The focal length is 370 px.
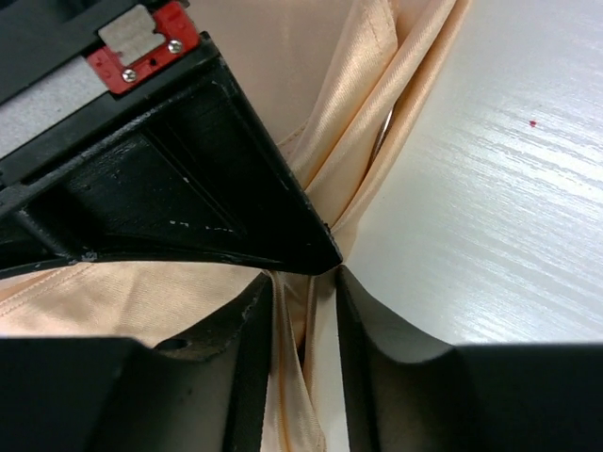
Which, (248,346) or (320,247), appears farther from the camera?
(320,247)

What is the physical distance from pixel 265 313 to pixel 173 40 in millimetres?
71

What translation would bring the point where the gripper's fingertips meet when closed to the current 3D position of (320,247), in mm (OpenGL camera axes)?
(7, 12, 18)

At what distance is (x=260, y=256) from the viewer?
0.125 metres

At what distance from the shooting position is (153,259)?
11.0 centimetres

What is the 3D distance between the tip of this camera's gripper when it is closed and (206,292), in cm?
5.1

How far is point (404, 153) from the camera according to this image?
0.461 ft

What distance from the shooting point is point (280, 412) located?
0.161 metres

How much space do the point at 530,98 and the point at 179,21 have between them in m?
0.116

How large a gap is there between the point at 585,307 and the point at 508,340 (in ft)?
0.092

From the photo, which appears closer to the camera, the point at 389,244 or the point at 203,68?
the point at 203,68

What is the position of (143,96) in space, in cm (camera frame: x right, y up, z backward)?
(-3.4, 2.7, -7.6)

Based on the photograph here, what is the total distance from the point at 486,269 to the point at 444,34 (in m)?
0.087

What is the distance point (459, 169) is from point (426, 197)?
1.5 cm

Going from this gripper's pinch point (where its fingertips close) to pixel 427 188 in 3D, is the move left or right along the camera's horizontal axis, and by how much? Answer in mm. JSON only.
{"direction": "right", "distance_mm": 47}

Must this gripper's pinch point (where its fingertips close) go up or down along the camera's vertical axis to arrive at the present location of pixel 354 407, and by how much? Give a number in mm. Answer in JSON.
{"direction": "down", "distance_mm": 24}

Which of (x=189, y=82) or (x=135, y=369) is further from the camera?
(x=189, y=82)

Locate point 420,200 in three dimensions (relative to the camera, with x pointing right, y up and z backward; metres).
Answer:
(0.043, 0.011, -0.141)

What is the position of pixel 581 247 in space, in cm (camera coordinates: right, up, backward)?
(9.5, -0.7, -12.6)

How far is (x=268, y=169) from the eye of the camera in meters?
0.106

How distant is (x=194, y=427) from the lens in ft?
0.177

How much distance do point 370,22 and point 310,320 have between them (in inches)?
4.48

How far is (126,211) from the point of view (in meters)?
0.103

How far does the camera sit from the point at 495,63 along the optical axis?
0.419 feet

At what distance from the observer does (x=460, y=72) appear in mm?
131

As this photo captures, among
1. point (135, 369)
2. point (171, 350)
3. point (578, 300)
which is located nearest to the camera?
point (135, 369)

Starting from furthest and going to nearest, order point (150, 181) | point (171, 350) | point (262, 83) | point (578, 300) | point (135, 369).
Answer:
1. point (262, 83)
2. point (578, 300)
3. point (150, 181)
4. point (171, 350)
5. point (135, 369)
